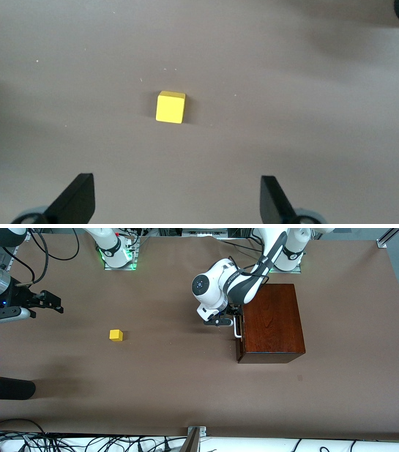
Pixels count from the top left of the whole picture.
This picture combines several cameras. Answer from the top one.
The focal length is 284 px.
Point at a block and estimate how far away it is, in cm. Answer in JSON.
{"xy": [169, 106], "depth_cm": 53.6}
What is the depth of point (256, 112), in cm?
57.4
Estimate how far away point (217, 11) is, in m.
0.545
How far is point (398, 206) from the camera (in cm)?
59.3
